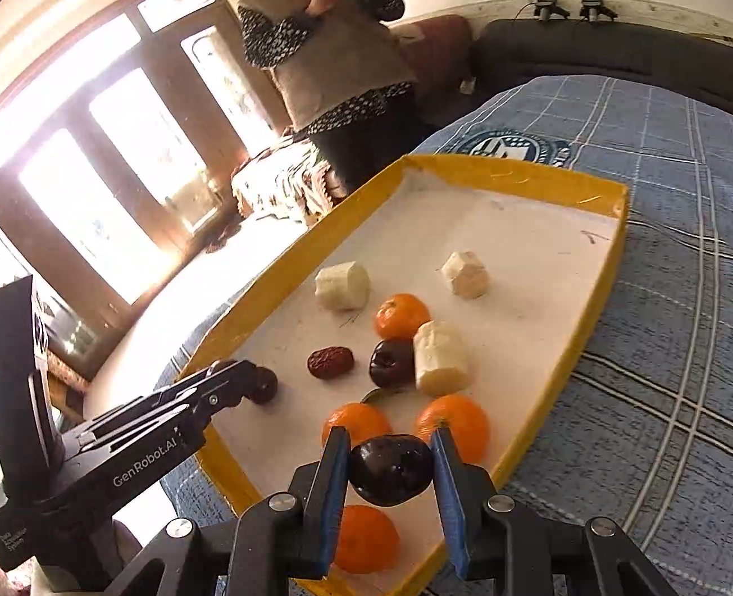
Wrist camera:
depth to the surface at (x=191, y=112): 239 centimetres
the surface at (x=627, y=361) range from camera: 15 centimetres
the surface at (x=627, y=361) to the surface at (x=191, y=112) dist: 325 centimetres
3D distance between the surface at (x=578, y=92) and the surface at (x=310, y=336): 57 centimetres
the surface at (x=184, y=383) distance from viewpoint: 18 centimetres
